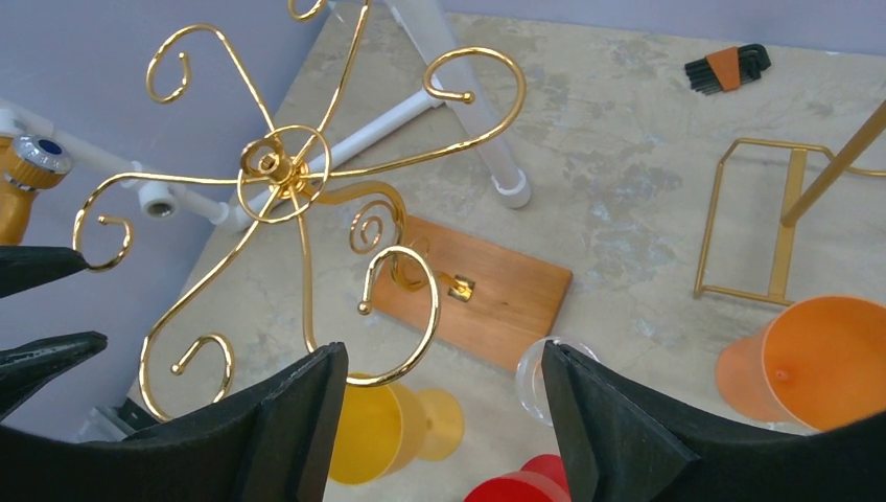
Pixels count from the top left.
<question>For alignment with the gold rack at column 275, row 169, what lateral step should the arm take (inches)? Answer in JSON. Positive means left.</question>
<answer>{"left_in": 3.4}</answer>
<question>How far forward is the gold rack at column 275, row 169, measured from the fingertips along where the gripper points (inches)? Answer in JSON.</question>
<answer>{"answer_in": 4.2}</answer>
